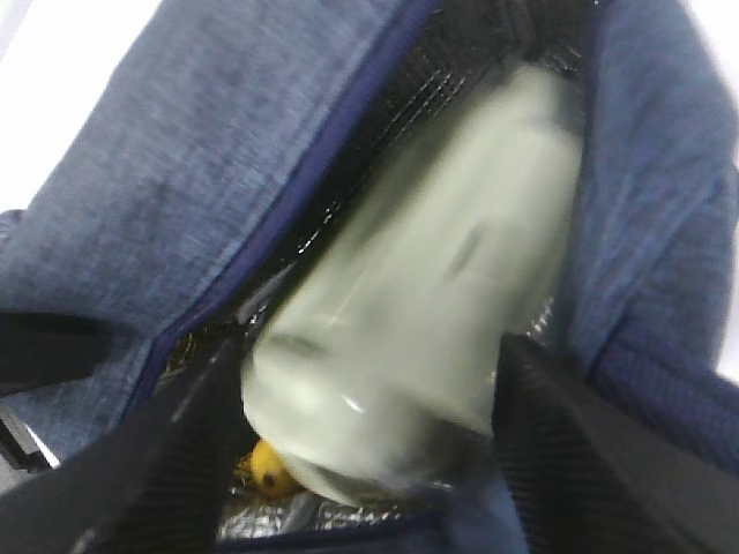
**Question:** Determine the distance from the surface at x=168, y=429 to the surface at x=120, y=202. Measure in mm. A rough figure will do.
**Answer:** ~62 mm

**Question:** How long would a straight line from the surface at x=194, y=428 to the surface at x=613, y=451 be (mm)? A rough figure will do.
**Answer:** ~62 mm

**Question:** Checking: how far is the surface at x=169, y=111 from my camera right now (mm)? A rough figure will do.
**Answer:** ~114 mm

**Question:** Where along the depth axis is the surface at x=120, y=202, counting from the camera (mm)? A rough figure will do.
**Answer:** ~125 mm

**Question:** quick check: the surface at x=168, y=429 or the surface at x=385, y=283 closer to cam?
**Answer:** the surface at x=168, y=429

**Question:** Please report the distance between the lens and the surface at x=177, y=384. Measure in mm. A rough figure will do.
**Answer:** ~95 mm

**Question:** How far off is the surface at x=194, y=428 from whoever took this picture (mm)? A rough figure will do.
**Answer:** ~90 mm

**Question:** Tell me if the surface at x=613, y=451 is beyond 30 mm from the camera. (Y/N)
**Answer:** Y

